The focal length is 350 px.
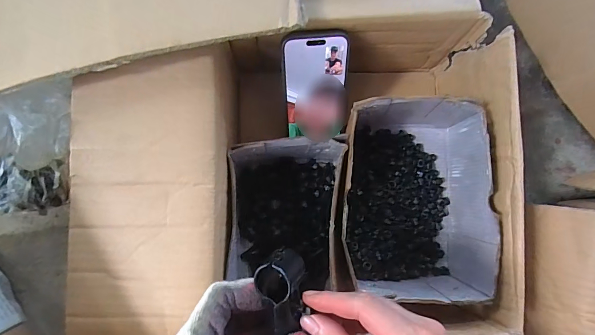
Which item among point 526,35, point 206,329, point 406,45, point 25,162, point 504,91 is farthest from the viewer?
point 526,35

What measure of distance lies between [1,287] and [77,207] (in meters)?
0.188

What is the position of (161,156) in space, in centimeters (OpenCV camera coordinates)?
(-12.5, -1.0, 32.7)

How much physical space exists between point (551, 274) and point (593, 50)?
282 millimetres

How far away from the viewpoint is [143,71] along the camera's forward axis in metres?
0.332

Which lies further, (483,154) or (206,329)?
(483,154)

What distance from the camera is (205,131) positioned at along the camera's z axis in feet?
1.089

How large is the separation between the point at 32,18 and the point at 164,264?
0.248m

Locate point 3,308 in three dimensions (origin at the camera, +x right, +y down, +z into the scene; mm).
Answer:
(-323, 155, 389)

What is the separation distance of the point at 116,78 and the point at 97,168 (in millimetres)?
85

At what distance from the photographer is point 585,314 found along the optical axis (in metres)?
0.356

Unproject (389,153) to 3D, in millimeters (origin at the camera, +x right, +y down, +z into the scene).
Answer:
(116, -18, 446)

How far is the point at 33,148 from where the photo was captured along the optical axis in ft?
1.052

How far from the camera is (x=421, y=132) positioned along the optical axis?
462mm

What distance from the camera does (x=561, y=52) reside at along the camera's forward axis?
46.8 centimetres

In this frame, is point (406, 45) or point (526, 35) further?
point (526, 35)

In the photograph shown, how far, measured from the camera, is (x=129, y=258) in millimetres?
322

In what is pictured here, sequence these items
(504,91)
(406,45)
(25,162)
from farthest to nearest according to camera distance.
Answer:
(406,45) → (504,91) → (25,162)

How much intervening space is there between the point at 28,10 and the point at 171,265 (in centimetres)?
26.1

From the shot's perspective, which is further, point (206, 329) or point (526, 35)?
point (526, 35)

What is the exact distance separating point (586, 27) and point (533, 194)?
219mm

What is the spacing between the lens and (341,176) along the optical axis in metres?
0.375

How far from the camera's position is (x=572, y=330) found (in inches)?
14.23
